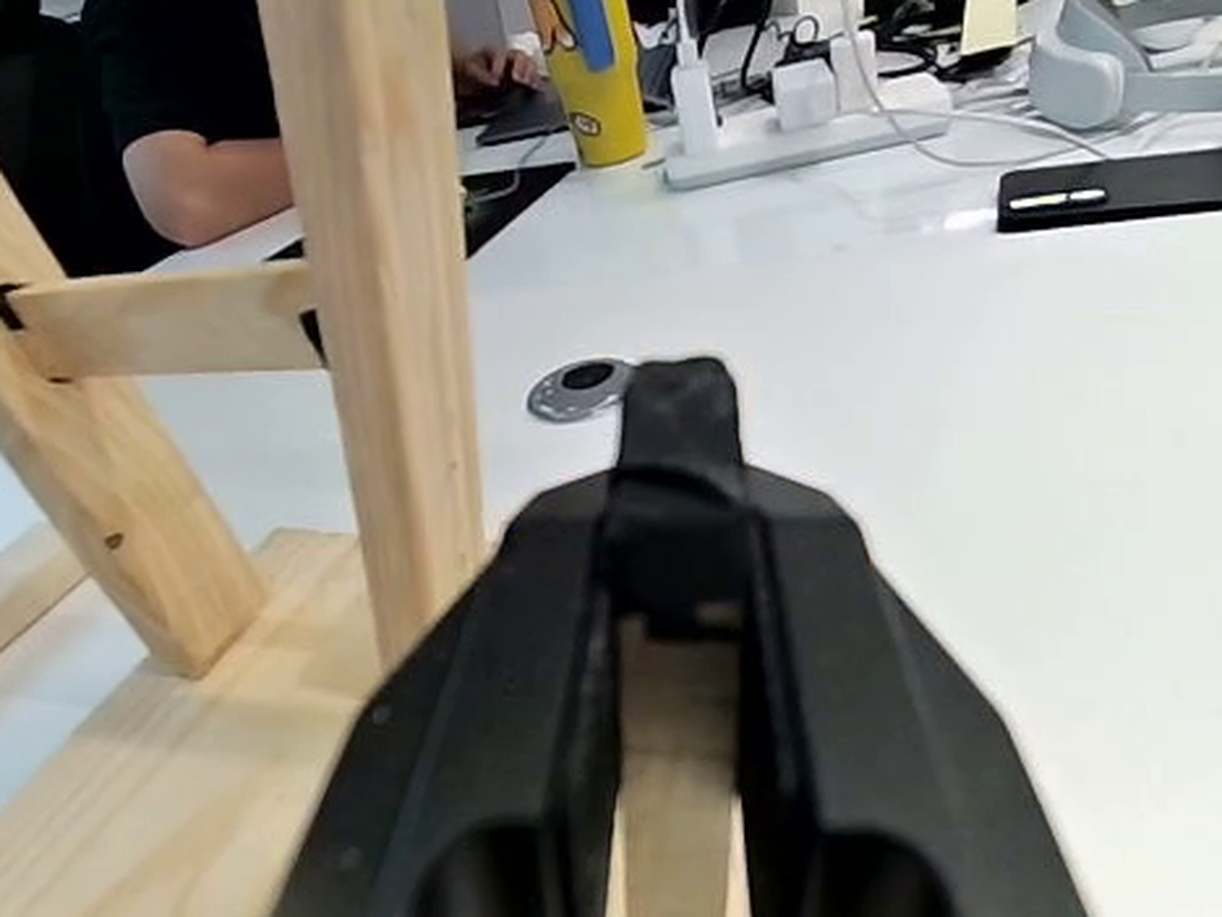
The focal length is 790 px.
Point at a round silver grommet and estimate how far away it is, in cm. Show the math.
Pixel: (588, 387)
Endpoints: (534, 413), (629, 366)
Span in the image = √((629 - 534)² + (413 - 366)²) = 106 px
Physical span ≈ 5.6 cm
Depth = focal length · physical span / span in the image = 790 · 5.6 / 106 = 41.7 cm
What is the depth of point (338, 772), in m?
0.06
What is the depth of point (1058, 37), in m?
0.55
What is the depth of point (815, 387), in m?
0.35
